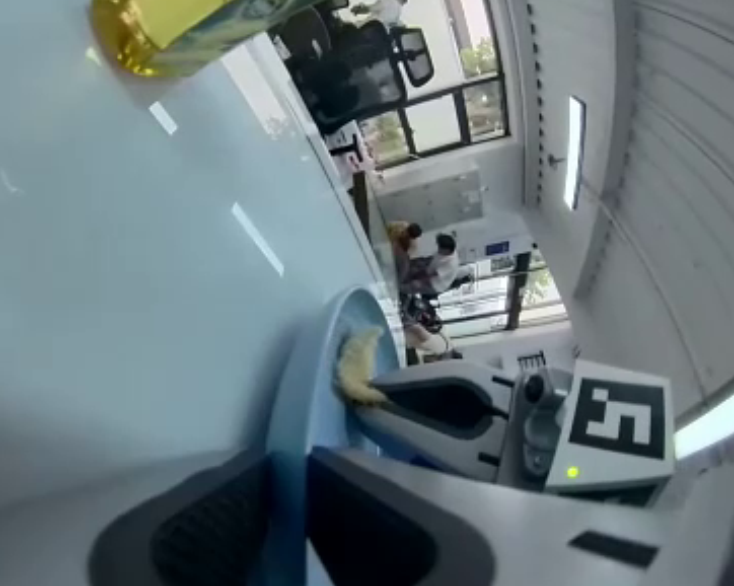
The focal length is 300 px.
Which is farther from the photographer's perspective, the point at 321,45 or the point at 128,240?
the point at 321,45

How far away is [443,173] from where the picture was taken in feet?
14.286

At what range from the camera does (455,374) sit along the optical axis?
0.227 metres

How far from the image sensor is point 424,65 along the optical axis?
63.35 inches

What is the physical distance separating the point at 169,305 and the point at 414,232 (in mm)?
4225

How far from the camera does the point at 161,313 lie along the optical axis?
0.276ft

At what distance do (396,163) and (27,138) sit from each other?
5.185m

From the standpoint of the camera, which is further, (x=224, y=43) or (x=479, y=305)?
(x=479, y=305)

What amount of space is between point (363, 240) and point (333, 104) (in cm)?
162.8

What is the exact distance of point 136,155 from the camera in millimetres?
82

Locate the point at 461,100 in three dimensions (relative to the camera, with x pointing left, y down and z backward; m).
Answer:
(-1.449, -2.699, -4.065)

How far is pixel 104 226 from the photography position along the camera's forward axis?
0.219 feet

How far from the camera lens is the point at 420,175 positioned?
4462 millimetres

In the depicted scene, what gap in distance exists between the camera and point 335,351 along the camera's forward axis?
8.38 inches

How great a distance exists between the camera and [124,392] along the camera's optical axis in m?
0.065

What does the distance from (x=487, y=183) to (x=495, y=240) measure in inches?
49.14

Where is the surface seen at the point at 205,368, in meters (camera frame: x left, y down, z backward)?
(0.059, 0.028, -0.100)

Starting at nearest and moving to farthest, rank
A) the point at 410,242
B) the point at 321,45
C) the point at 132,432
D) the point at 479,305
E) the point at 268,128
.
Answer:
the point at 132,432 < the point at 268,128 < the point at 321,45 < the point at 410,242 < the point at 479,305

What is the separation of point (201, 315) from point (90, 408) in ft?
0.180

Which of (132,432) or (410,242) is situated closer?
(132,432)

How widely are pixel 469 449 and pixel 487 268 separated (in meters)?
6.497

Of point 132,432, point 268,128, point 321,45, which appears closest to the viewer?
point 132,432

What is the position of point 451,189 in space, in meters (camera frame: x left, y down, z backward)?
(-1.253, -1.485, -4.450)
